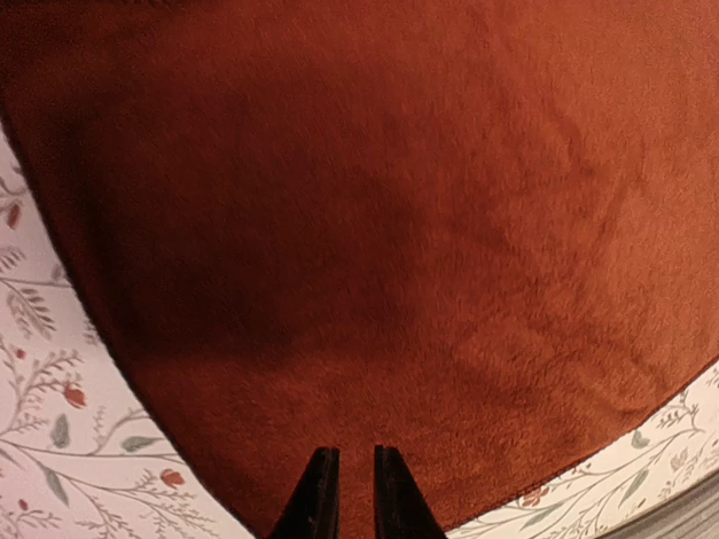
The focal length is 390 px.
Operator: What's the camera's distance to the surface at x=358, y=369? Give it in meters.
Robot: 0.142
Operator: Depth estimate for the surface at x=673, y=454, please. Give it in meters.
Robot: 0.191
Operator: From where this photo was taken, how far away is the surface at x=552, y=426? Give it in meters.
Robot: 0.161
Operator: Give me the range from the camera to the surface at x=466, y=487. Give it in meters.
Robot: 0.162
